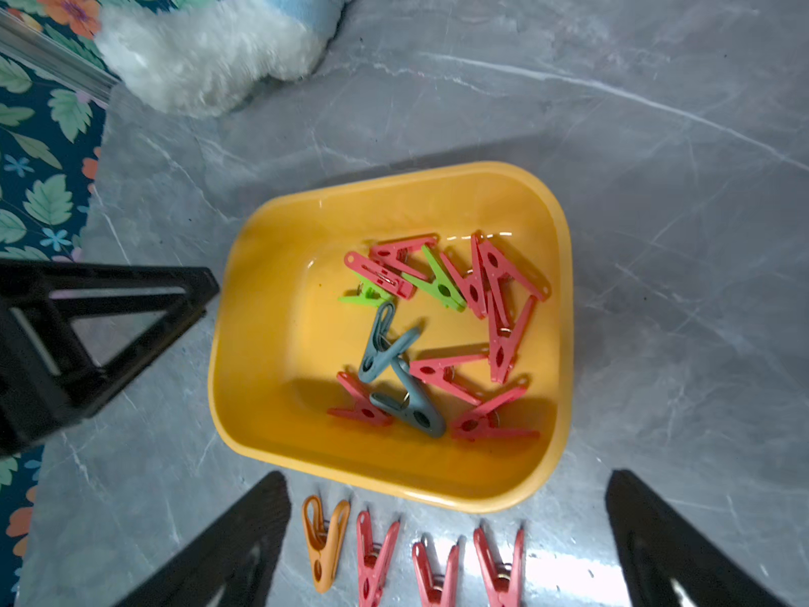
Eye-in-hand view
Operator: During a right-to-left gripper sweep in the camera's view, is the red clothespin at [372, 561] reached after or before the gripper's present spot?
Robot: After.
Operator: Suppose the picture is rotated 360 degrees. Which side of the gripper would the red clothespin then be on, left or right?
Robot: Left.
